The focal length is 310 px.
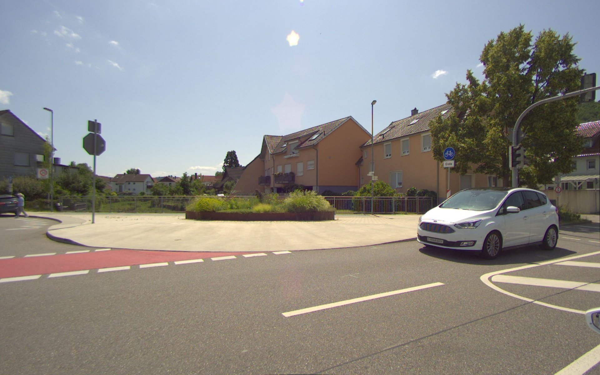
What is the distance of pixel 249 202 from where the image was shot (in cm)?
1460

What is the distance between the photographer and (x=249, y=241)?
829cm

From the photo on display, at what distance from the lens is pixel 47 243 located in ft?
26.5

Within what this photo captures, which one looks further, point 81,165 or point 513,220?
point 81,165

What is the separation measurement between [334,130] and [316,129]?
3.14m

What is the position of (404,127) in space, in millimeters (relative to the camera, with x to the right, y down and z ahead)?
(9683, -5619, 29186)

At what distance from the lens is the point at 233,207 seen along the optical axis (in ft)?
45.3

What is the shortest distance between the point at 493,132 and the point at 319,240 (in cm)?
1241

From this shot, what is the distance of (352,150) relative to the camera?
3590 centimetres

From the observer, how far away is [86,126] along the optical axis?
42.1 feet

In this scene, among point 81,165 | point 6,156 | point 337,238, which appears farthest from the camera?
point 81,165

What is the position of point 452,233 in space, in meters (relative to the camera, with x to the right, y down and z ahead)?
(3.61, 1.02, 7.42)

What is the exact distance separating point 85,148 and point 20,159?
29.0 meters

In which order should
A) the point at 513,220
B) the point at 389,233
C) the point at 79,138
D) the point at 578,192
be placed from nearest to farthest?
the point at 513,220 → the point at 389,233 → the point at 79,138 → the point at 578,192

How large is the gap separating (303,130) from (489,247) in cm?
3574

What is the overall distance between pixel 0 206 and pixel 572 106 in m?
36.8

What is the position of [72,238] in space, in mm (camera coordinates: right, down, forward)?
(-6326, 1288, 8473)

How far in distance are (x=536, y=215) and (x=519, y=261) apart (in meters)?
2.12

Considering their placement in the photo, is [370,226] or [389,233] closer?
[389,233]

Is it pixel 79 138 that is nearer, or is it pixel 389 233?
pixel 389 233

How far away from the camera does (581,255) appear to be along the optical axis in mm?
7187

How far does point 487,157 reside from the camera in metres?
18.3

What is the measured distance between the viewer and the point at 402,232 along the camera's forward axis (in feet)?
31.5
